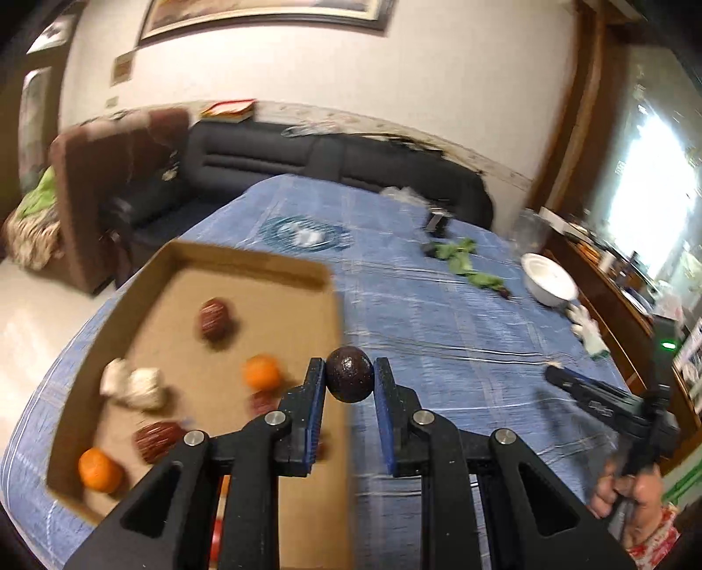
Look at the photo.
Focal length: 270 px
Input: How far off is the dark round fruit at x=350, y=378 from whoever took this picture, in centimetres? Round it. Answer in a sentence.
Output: From the viewpoint of this photo, the dark round fruit at x=350, y=378 is 11 centimetres away.
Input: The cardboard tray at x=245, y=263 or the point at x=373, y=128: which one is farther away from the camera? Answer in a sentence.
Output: Between the cardboard tray at x=245, y=263 and the point at x=373, y=128, the greater distance from the camera belongs to the point at x=373, y=128.
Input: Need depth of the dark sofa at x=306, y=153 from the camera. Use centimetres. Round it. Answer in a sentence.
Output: Measured from the camera, the dark sofa at x=306, y=153 is 124 centimetres away.
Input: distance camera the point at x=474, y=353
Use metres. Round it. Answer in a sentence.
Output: The z-distance from the camera to the point at x=474, y=353 is 0.31 metres.
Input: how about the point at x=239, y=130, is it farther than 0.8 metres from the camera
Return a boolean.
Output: True
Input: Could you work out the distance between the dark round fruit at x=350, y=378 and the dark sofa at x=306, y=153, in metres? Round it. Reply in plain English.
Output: Straight-line distance, the dark round fruit at x=350, y=378 to the dark sofa at x=306, y=153: 1.38 metres.
